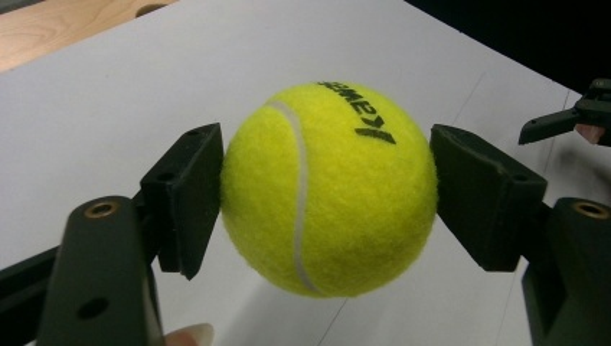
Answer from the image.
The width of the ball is 2.2 in.
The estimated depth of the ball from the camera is 2.5 in.
